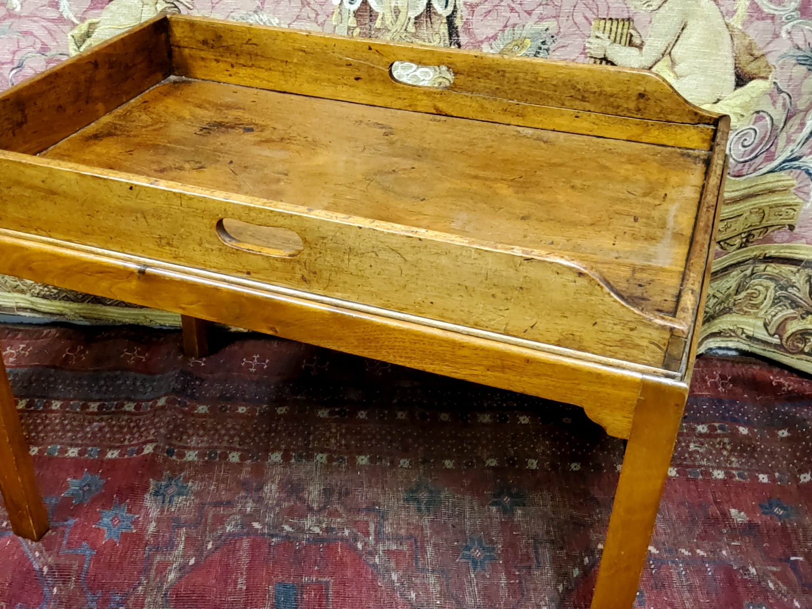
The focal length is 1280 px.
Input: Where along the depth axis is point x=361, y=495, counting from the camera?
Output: 150 cm.
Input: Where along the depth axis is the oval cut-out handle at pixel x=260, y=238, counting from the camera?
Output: 119 cm.
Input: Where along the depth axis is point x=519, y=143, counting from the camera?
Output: 136 cm.
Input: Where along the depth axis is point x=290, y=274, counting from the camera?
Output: 114 cm.
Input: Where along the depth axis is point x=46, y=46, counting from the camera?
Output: 161 cm.
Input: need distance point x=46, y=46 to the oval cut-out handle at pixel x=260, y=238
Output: 58 cm.
